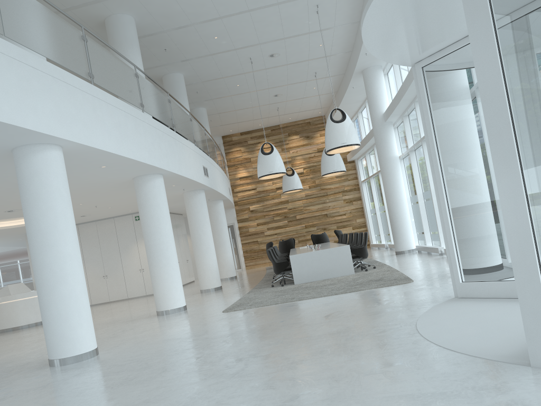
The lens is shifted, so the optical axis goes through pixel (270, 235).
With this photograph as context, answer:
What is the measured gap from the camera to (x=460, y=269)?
19.9 feet

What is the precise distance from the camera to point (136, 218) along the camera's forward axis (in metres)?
17.1

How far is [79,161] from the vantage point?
800cm

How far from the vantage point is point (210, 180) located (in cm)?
1441

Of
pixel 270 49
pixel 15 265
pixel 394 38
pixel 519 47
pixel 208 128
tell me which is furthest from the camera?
pixel 15 265

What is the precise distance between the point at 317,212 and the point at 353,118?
4.69 meters

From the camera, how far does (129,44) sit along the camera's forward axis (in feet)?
33.9

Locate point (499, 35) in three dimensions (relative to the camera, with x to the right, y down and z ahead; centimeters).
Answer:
(152, -133, 312)

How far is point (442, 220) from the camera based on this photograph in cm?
620

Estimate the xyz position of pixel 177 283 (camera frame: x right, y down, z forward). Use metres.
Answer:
(-2.05, 1.05, 10.38)

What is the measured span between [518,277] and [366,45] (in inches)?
126

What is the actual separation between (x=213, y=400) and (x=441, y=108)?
4.52m

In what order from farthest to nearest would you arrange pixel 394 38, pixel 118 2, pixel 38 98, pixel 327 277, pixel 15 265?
pixel 15 265 → pixel 327 277 → pixel 118 2 → pixel 38 98 → pixel 394 38

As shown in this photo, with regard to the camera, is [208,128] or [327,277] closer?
[327,277]

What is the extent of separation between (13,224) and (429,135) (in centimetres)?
1397

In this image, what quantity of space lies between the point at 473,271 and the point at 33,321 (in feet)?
39.4

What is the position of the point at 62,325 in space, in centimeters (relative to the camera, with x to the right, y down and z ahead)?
(-287, 124, 647)

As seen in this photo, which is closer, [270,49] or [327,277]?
[327,277]

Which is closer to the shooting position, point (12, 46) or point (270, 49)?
point (12, 46)

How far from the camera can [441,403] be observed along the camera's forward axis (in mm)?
2892

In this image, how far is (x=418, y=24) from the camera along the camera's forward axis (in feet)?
16.1

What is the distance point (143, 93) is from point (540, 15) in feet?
27.2

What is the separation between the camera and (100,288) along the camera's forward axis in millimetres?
17287
